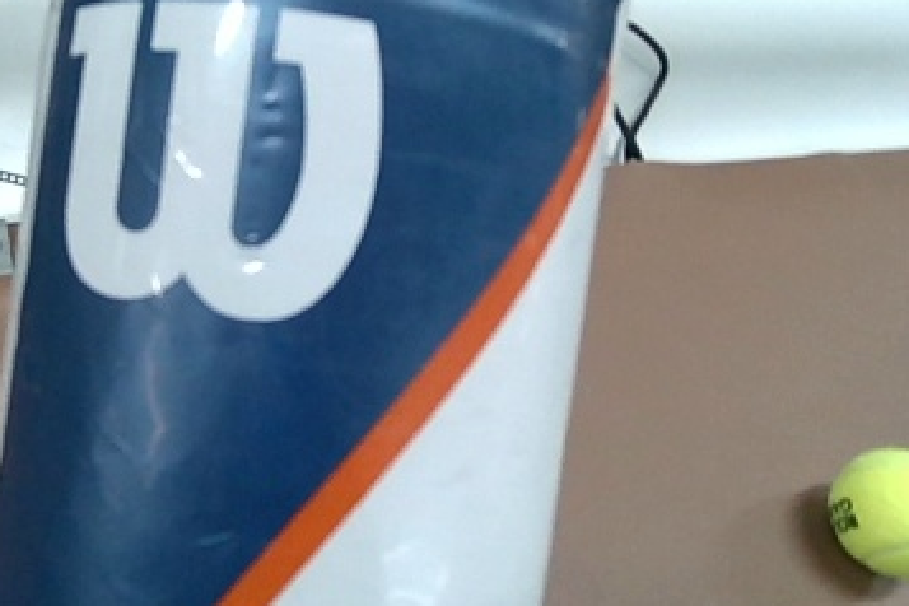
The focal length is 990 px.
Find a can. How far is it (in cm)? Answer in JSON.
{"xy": [311, 207], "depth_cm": 9.4}
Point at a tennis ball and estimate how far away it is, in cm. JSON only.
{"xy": [894, 500], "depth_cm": 53.5}
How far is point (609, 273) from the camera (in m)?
0.652
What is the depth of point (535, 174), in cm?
10.1
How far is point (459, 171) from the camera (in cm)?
9.7
